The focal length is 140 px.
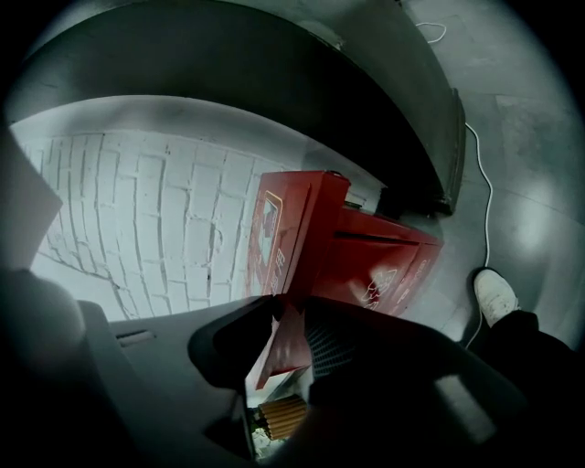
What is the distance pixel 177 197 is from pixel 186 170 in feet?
0.200

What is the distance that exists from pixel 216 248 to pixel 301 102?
1.124 ft

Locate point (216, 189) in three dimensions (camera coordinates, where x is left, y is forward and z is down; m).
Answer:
(0.159, 0.260, -0.083)

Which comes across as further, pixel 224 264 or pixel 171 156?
pixel 224 264

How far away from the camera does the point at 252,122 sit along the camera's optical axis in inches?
8.76

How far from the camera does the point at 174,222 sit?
0.823ft

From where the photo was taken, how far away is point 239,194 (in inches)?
10.97

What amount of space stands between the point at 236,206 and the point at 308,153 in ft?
0.660

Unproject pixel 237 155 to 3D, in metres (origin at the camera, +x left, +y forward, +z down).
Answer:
(0.111, 0.247, -0.147)

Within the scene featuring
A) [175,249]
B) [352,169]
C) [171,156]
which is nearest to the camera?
[171,156]

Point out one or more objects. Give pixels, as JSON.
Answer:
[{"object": "box", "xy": [384, 260]}]

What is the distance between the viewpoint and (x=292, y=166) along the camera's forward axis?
292 mm

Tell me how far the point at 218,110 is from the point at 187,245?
296 millimetres

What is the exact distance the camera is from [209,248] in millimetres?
301

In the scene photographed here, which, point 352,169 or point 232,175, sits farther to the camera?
point 352,169

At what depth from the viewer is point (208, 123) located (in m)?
0.198

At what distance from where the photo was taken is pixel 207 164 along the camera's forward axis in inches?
9.23

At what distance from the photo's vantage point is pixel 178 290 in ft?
1.007
